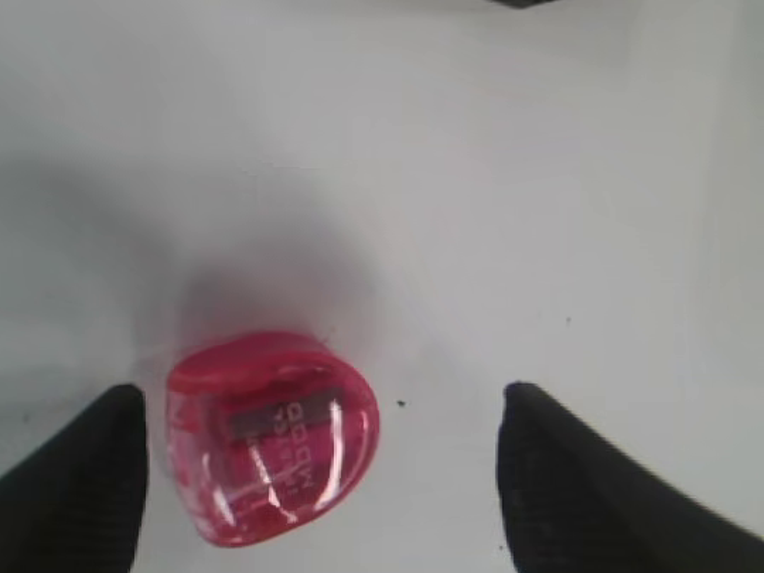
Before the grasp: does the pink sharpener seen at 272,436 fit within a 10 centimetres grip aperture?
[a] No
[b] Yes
b
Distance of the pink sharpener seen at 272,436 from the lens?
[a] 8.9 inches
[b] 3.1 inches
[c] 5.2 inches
c
